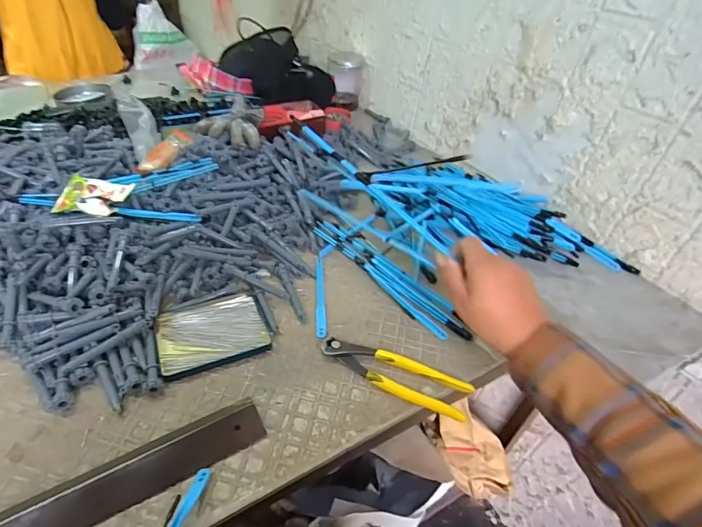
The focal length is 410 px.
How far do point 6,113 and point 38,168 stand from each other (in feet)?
1.883

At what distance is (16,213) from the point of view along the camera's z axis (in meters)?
0.520

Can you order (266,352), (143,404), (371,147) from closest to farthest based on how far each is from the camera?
(143,404) < (266,352) < (371,147)

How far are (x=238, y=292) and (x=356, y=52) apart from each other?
73.4cm

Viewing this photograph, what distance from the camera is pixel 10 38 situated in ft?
4.605

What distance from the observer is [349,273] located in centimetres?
59.7

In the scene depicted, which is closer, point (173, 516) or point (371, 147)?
point (173, 516)

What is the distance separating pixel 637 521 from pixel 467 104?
0.672 m

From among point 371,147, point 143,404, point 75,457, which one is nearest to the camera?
point 75,457

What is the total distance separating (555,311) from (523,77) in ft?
1.220

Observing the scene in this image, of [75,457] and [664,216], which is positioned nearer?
[75,457]

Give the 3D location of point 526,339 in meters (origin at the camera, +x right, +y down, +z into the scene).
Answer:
(0.148, 0.066, 0.373)

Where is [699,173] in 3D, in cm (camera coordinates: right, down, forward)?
(41.3, -10.8, 54.5)

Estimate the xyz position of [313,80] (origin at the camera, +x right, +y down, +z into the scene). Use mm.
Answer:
(-82, -385, 861)

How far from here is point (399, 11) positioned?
2.777ft

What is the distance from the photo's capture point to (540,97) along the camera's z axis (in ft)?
2.198

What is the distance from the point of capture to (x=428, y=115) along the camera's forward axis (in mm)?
875

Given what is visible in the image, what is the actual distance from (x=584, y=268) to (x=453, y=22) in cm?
47.6

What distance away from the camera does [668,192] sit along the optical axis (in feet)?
1.902

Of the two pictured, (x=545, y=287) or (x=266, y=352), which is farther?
(x=545, y=287)

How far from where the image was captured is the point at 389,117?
973 mm

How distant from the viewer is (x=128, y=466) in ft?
1.111

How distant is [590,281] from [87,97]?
1.110 metres
